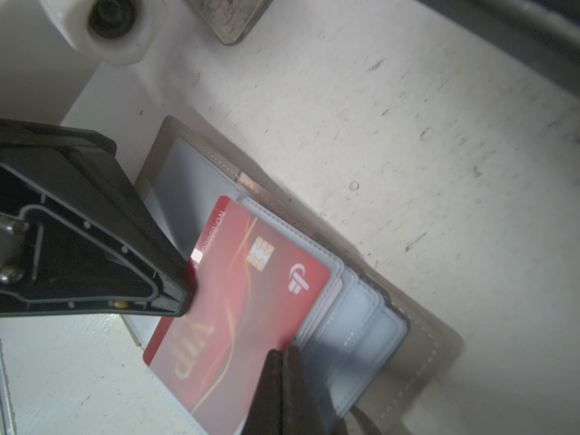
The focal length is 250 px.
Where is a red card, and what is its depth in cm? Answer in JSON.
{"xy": [261, 282], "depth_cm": 9.5}
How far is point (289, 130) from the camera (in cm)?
11.0
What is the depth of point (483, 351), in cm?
7.4
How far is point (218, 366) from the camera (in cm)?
10.0
